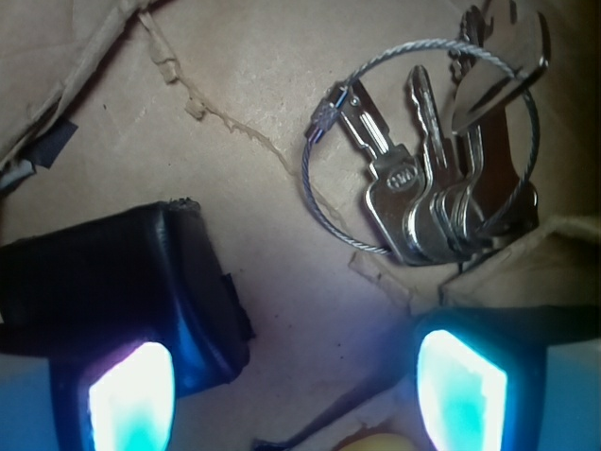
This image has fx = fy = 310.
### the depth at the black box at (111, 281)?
2.3 inches.

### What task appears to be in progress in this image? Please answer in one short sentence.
The gripper appears to be positioned over a cluttered surface, possibly to pick up an item.

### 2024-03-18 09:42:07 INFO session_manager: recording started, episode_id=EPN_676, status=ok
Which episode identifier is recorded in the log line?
EPN_676

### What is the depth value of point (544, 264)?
3.2 inches.

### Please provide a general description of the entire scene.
The photo looks down on a brown, cardboard-like surface with creased and torn edges. A bunch of metal keys on a wire loop lies towards the upper right, and a dark, block-shaped object lies on the left. Two brightly glowing bluish gripper tips are visible along the lower edge.

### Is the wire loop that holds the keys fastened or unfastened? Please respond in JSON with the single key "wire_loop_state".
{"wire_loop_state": "fastened"}

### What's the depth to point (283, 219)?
3.2 inches.

